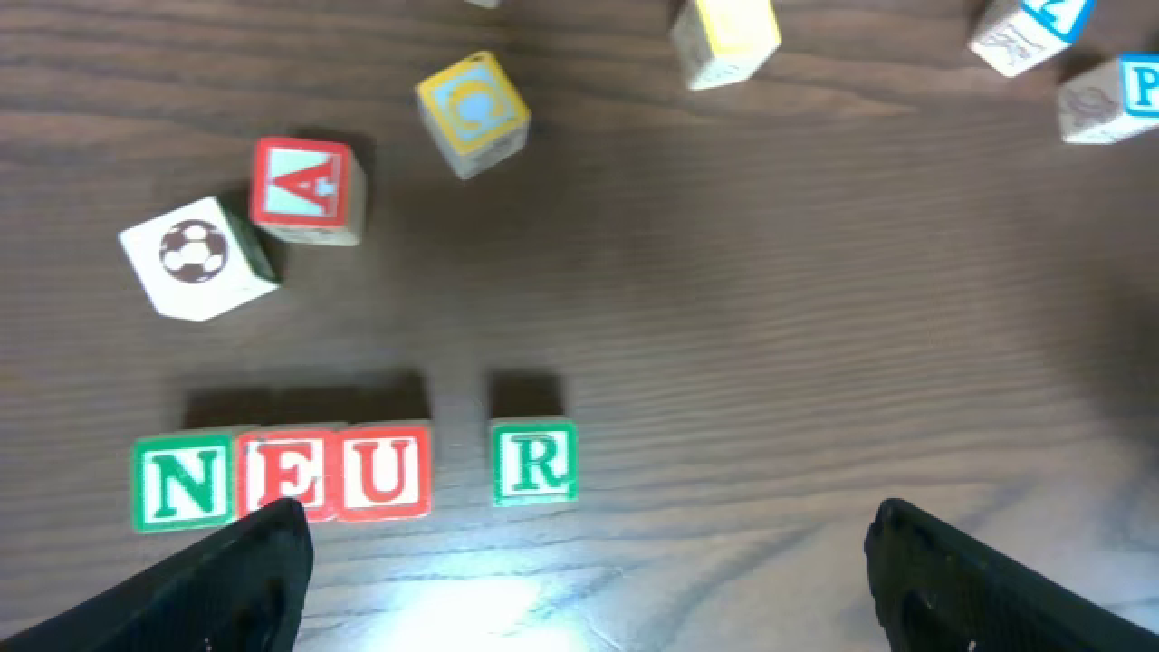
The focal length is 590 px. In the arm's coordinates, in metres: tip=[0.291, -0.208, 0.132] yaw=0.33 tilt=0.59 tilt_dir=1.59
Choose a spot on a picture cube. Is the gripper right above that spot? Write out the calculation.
Picture cube: at (1033, 28)
Spot straight below the gripper: (516, 456)
Gap right in the picture: about 0.225 m
Gap up in the picture: about 0.185 m
Picture right, in the arm's axes = (cos(yaw), sin(yaw)) = (cos(0.33), sin(0.33)) = (0.946, 0.324)
Picture up, in the arm's axes = (-sin(yaw), cos(yaw)) = (-0.324, 0.946)
Move = gap right * picture right + gap up * picture up = 0.225 * (0.946, 0.324) + 0.185 * (-0.324, 0.946) = (0.153, 0.248) m
New position = tip + move = (0.291, -0.208) + (0.153, 0.248) = (0.444, 0.040) m
Distance to move = sqrt(0.153^2 + 0.248^2) = 0.291 m
Lined up (within 0.02 m)? 0.291 >= 0.02, so no
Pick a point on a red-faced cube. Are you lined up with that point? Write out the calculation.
Red-faced cube: at (308, 201)
Spot straight below the gripper: (516, 456)
Gap right in the picture: about -0.071 m
Gap up in the picture: about 0.085 m
Picture right, in the arm's axes = (cos(yaw), sin(yaw)) = (cos(0.33), sin(0.33)) = (0.946, 0.324)
Picture up, in the arm's axes = (-sin(yaw), cos(yaw)) = (-0.324, 0.946)
Move = gap right * picture right + gap up * picture up = -0.071 * (0.946, 0.324) + 0.085 * (-0.324, 0.946) = (-0.095, 0.057) m
New position = tip + move = (0.291, -0.208) + (-0.095, 0.057) = (0.196, -0.151) m
Distance to move = sqrt((-0.095)^2 + 0.057^2) = 0.111 m
Lined up (within 0.02 m)? 0.111 >= 0.02, so no
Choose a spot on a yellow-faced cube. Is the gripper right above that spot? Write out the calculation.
Yellow-faced cube: at (727, 33)
Spot straight below the gripper: (516, 456)
Gap right in the picture: about 0.078 m
Gap up in the picture: about 0.163 m
Picture right, in the arm's axes = (cos(yaw), sin(yaw)) = (cos(0.33), sin(0.33)) = (0.946, 0.324)
Picture up, in the arm's axes = (-sin(yaw), cos(yaw)) = (-0.324, 0.946)
Move = gap right * picture right + gap up * picture up = 0.078 * (0.946, 0.324) + 0.163 * (-0.324, 0.946) = (0.021, 0.179) m
New position = tip + move = (0.291, -0.208) + (0.021, 0.179) = (0.312, -0.029) m
Distance to move = sqrt(0.021^2 + 0.179^2) = 0.180 m
Lined up (within 0.02 m)? 0.180 >= 0.02, so no
